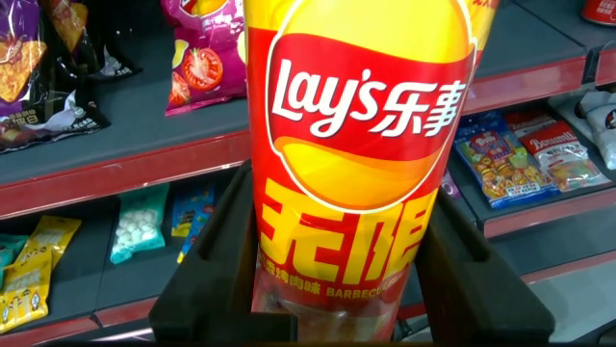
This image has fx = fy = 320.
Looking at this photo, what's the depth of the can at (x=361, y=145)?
8.0 centimetres

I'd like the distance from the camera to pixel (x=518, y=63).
36.7 centimetres

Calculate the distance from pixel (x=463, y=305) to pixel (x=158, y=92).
45.5 centimetres

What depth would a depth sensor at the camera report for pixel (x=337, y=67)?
7.3 centimetres

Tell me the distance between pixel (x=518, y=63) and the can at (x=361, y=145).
39.0 centimetres

